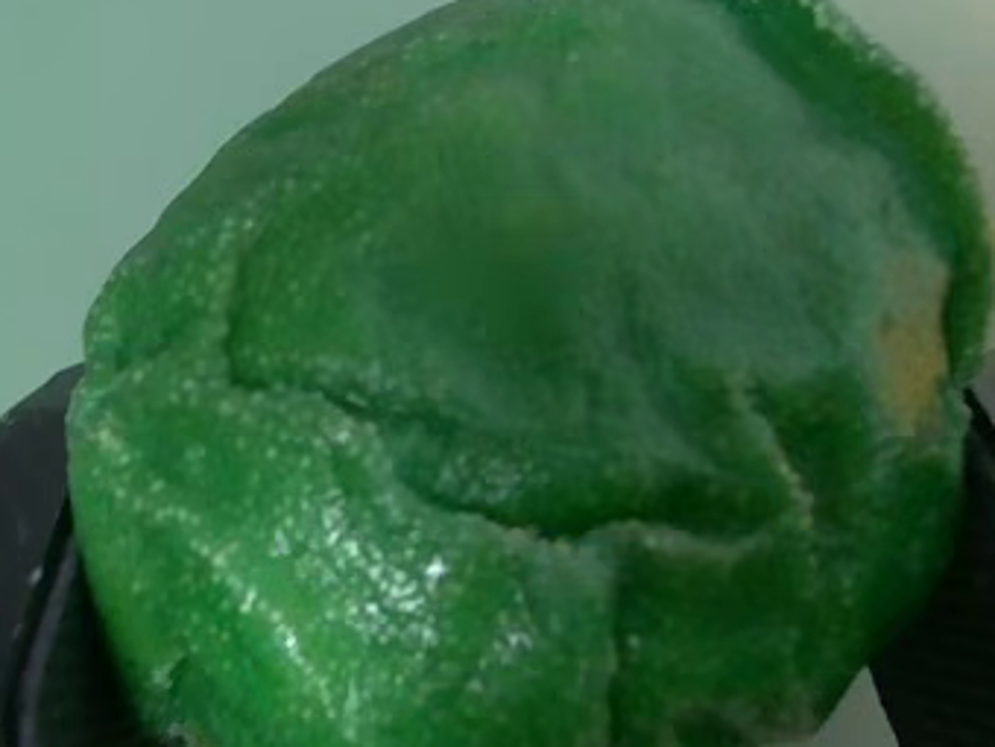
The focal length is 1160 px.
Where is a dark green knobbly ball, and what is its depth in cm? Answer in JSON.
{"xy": [519, 420], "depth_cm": 5.9}
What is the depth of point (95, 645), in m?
0.068
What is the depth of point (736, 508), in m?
0.061
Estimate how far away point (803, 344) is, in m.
0.064
